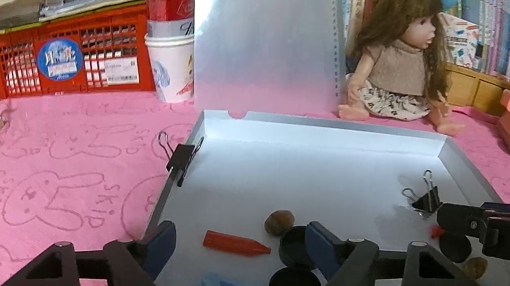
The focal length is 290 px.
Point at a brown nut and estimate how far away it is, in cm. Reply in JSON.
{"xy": [278, 222], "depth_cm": 19.9}
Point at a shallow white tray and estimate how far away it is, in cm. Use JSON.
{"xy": [320, 124], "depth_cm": 30.1}
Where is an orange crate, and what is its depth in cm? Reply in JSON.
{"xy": [67, 61], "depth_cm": 41.7}
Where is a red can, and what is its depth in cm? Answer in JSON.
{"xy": [171, 30], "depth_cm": 33.9}
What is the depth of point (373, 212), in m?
0.225
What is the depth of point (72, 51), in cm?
40.7
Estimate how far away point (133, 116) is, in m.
0.365
